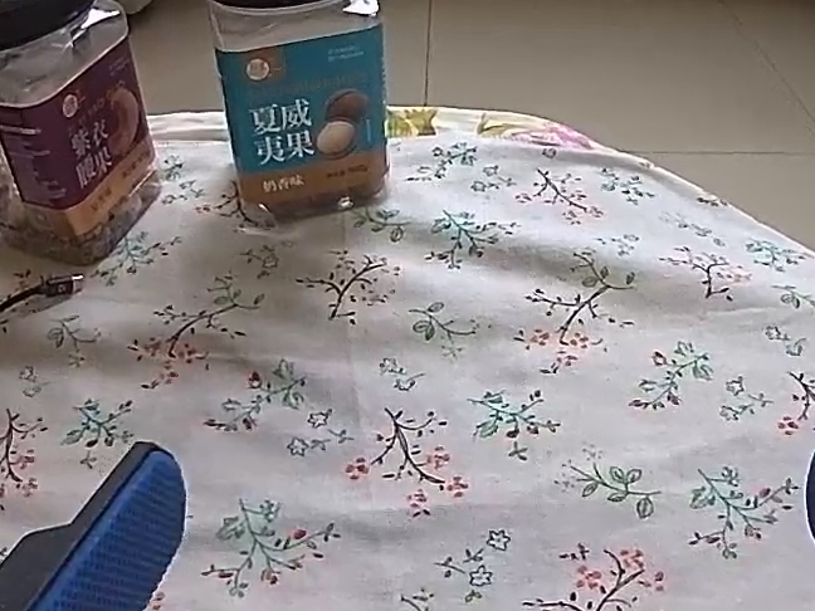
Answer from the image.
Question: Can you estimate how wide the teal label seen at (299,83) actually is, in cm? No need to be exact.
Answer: It's about 9cm across.

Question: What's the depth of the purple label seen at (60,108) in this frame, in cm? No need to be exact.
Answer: About 37cm from the camera.

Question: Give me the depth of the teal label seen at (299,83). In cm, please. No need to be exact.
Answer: About 41cm.

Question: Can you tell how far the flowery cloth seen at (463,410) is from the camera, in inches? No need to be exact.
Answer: It's roughly 14in from the lens.

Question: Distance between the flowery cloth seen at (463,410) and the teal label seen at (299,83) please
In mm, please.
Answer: My estimate is 197mm.

